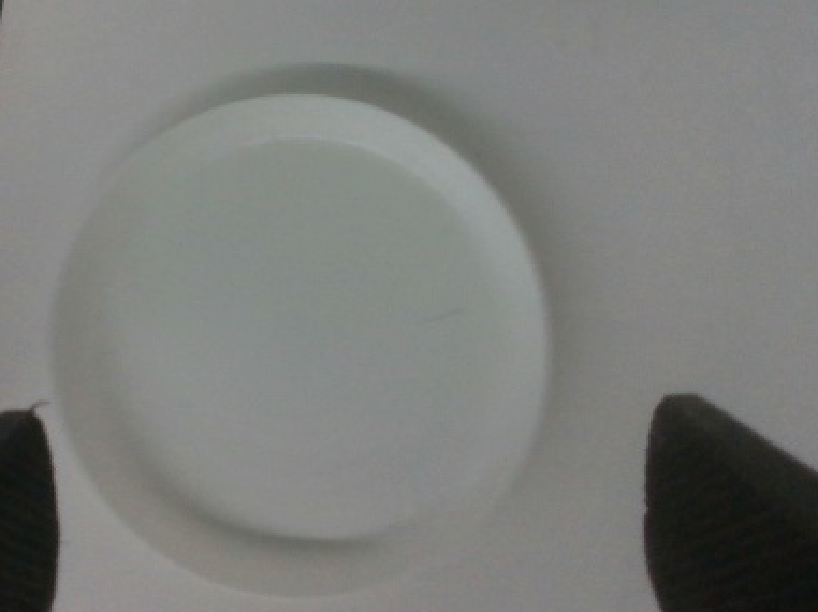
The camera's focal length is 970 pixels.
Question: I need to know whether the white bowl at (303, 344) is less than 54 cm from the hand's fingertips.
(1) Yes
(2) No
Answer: 1

